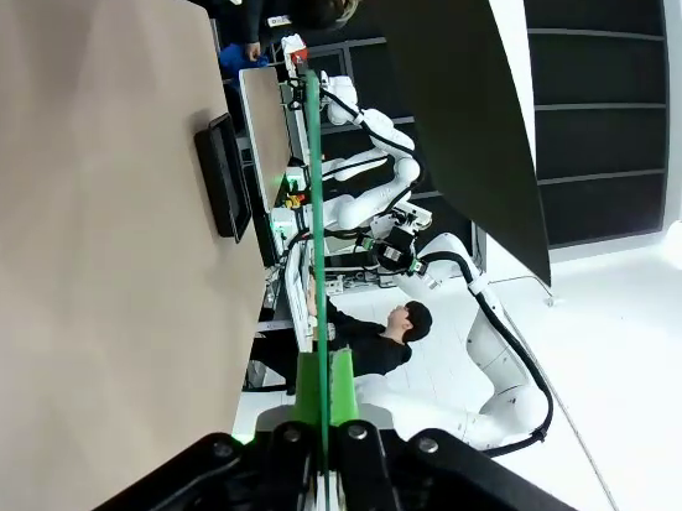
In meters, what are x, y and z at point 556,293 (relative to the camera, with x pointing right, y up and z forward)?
(2.320, -0.410, 4.447)

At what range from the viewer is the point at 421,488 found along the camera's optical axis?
0.098 metres

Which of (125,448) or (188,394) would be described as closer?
(125,448)

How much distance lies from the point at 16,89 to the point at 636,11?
5722mm

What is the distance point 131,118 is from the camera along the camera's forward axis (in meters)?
0.407

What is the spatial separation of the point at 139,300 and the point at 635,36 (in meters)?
5.624

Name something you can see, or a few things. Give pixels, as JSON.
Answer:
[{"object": "PCB", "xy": [316, 238]}]

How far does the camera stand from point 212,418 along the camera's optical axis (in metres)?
0.514

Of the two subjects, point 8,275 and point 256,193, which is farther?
point 256,193

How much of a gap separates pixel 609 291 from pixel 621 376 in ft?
4.499

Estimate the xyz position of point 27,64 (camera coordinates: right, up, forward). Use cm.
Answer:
(-21.6, 13.3, 23.7)

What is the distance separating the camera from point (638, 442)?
8.391 ft

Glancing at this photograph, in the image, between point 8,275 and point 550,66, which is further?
point 550,66

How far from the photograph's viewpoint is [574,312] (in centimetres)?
410.1

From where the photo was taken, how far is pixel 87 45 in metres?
0.318

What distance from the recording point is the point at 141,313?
0.387 meters

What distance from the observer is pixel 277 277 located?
1919 millimetres

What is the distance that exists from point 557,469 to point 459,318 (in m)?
2.071
